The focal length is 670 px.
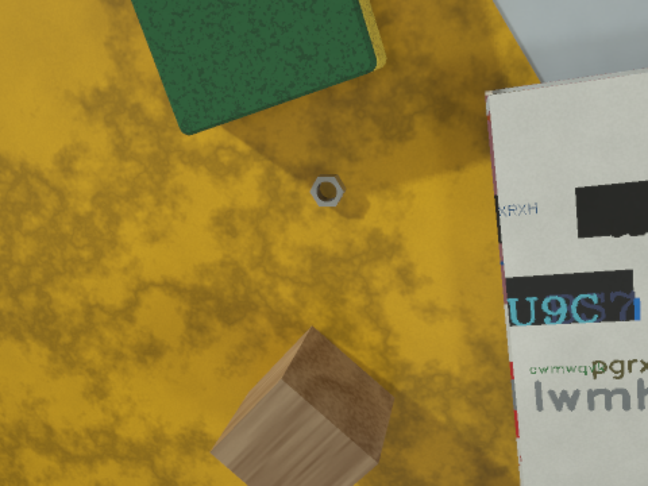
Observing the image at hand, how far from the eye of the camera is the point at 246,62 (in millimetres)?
187

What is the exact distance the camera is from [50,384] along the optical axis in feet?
0.890

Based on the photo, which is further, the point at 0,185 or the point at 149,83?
the point at 0,185

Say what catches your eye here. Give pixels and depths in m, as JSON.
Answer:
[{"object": "nut", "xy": [323, 199], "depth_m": 0.218}, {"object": "block", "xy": [308, 421], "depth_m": 0.203}]

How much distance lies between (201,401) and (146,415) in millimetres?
26

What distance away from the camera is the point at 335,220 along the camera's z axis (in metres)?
0.222

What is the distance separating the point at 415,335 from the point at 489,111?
0.263 feet

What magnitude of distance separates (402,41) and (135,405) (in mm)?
171

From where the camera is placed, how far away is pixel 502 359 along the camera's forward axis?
22.4 cm

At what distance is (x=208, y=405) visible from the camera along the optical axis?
25.6cm

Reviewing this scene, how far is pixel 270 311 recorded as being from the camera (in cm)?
23.8

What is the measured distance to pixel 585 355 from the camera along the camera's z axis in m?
0.203

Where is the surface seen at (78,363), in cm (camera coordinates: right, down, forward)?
(-9.8, 4.8, 26.5)

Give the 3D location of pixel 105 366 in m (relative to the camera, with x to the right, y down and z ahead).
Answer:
(-0.086, 0.049, 0.262)

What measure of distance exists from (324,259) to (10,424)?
0.162 meters

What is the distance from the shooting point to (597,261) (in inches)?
7.63
